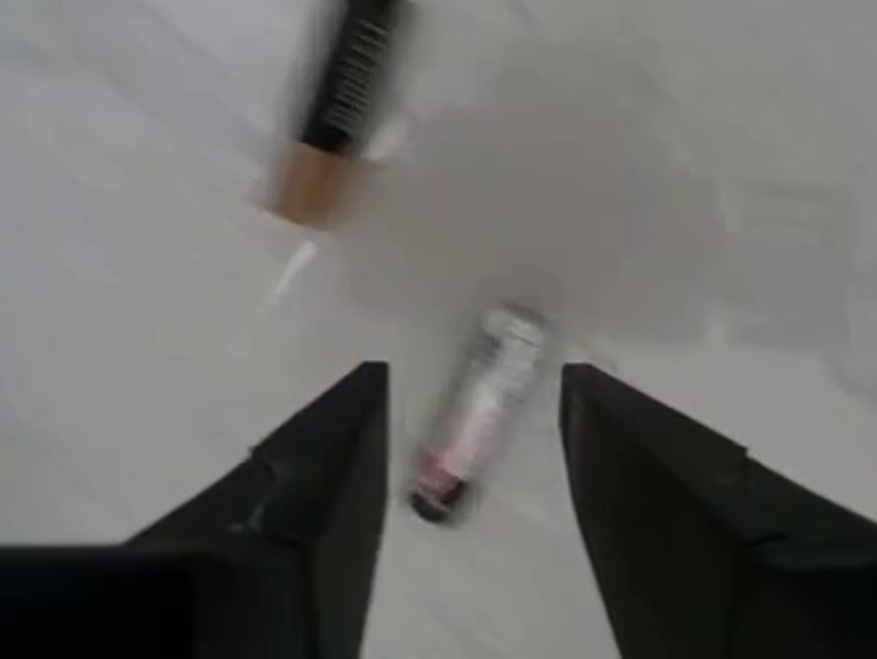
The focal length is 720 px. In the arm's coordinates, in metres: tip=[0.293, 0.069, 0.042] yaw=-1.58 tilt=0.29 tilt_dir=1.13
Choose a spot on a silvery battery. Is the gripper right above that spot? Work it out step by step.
Silvery battery: at (497, 379)
Where the gripper would land: (517, 302)
Error right in the image ≈ -0.003 m
Error up in the image ≈ -0.017 m
Image right, in the arm's axes = (cos(yaw), sin(yaw)) = (cos(-1.58), sin(-1.58)) = (-0.009, -1.000)
Image up, in the arm's axes = (-sin(yaw), cos(yaw)) = (1.000, -0.009)
Move = error right × image right + error up × image up = -0.003 × (-0.009, -1.000) + (-0.017) × (1.000, -0.009) = (-0.017, 0.003) m
New position = tip + move = (0.293, 0.069) + (-0.017, 0.003) = (0.276, 0.072) m
Length of the move = √((-0.017)² + 0.003²) = 0.017 m
Lined up (within 0.02 m)? 0.017 < 0.02, so yes
